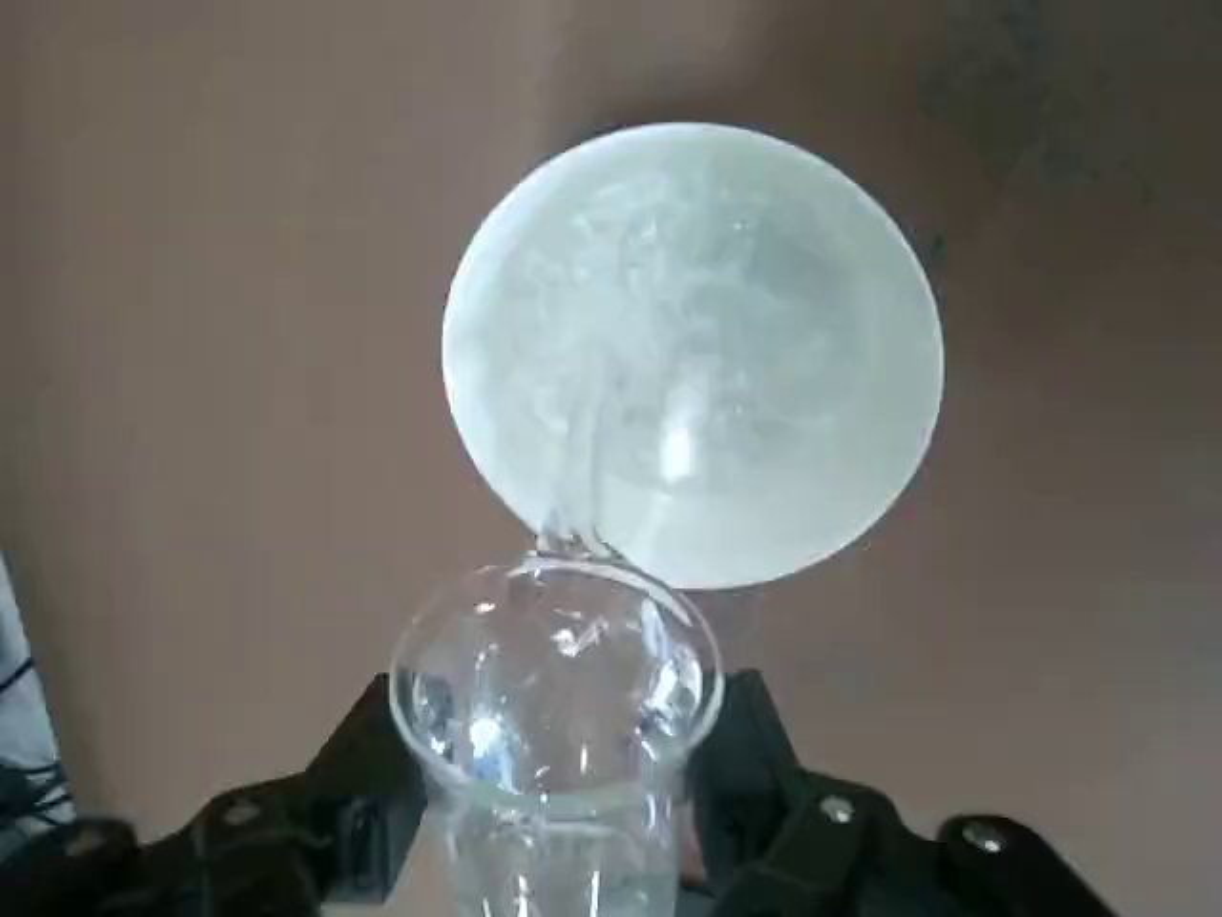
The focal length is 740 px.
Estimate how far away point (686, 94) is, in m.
0.186
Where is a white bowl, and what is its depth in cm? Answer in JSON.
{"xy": [697, 258], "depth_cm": 18.8}
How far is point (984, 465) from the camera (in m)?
0.219
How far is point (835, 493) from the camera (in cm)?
18.9
